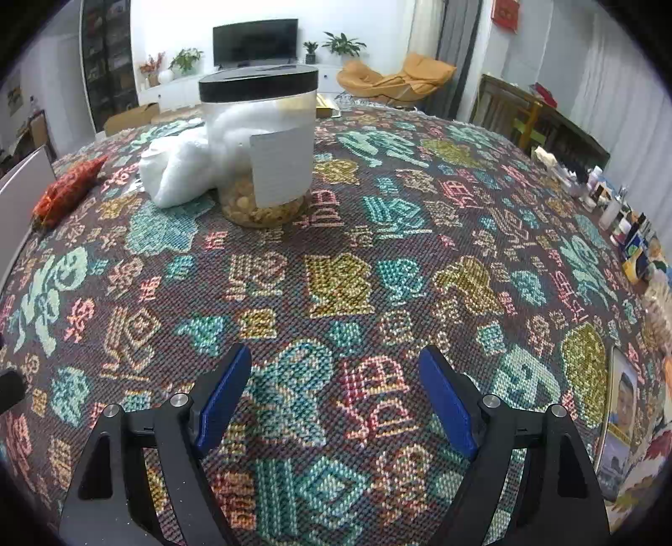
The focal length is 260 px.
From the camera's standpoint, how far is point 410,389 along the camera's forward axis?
13.2 cm

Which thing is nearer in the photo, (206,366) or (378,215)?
(206,366)

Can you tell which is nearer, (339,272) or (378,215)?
(339,272)

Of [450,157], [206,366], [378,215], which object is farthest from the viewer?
[450,157]

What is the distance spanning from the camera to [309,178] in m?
0.201

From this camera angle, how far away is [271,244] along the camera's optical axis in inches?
7.61

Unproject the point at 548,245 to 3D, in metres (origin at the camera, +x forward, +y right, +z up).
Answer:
(0.236, 0.266, 0.041)

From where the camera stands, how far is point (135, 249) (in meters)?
0.181

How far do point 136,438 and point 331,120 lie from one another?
0.469 m

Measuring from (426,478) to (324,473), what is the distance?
0.054 metres

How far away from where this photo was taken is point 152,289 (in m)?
0.157

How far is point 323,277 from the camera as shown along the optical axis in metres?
0.176

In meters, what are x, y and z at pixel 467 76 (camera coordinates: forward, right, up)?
(1.613, 1.251, 1.874)

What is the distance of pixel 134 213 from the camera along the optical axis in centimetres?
20.8

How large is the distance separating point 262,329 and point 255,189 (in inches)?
3.86

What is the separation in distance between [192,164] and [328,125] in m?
0.267

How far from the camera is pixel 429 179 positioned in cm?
28.0

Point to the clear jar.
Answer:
(260,151)
